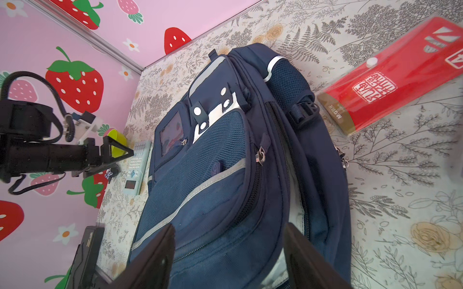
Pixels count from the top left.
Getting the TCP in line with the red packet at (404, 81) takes 23.1 cm right and 5.7 cm up.
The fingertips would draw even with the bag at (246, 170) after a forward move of 6.3 cm.
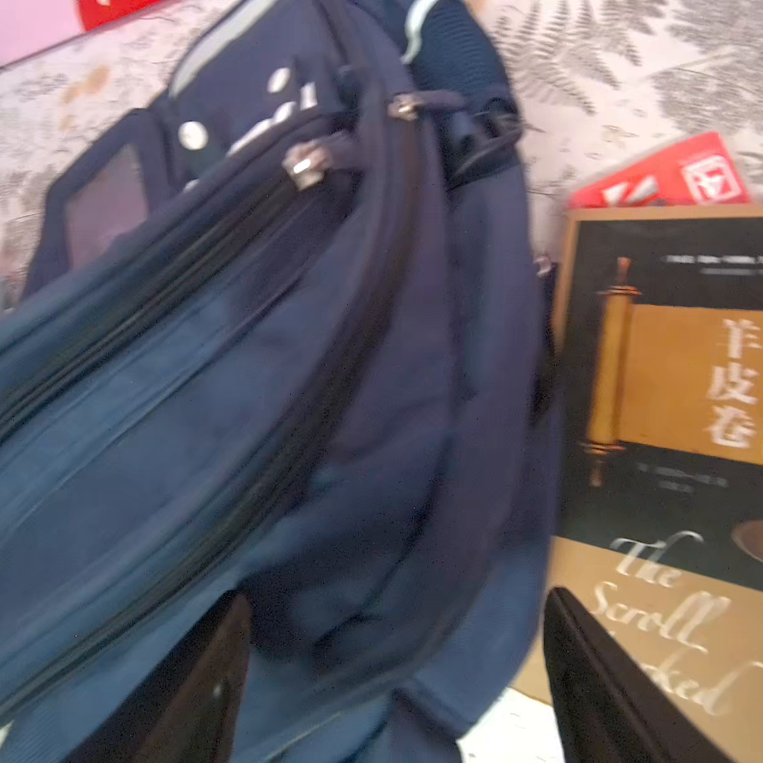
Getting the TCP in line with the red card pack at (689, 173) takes 15.3 cm right and 7.4 cm up.
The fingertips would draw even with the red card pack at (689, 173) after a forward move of 17.5 cm.
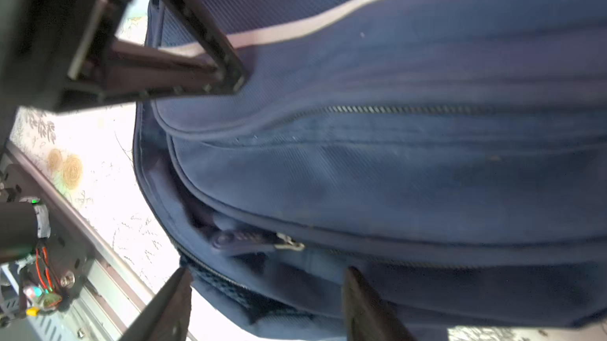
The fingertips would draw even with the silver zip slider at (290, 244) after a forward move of 3.3 cm.
